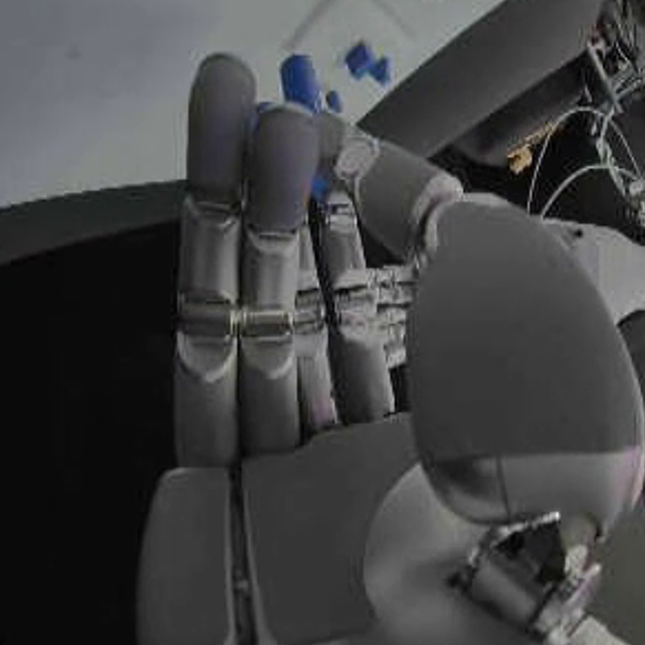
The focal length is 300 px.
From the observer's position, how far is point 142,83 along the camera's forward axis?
0.489ft

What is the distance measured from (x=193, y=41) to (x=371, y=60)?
13.6cm

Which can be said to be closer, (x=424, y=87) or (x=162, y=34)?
(x=162, y=34)

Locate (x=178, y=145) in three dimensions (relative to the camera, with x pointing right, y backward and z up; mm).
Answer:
(-131, -227, 114)

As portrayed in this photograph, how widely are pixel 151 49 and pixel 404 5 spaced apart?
0.19 metres

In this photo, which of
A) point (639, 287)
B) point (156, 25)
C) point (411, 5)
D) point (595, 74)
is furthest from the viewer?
point (595, 74)

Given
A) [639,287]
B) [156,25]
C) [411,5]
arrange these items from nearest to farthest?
[156,25], [411,5], [639,287]

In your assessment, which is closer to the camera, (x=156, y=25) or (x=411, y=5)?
(x=156, y=25)

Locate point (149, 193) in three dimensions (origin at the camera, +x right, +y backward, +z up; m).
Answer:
(-0.183, -0.274, 0.095)

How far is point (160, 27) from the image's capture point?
11.7 centimetres

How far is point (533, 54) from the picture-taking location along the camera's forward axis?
320 millimetres

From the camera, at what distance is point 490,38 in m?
0.26

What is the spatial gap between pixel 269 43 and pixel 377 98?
18.7 centimetres

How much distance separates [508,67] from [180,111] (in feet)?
1.61

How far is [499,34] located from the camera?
0.25 m

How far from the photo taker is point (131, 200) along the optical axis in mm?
268

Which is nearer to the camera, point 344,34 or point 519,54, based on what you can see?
point 344,34

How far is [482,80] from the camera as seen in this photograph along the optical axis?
14.38 inches

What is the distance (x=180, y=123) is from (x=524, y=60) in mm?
524

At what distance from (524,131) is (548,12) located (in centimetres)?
112.9

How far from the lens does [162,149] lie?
0.22 m

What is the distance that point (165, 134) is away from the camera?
0.21 m

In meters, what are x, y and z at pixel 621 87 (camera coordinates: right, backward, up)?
(1.151, -0.592, 0.698)
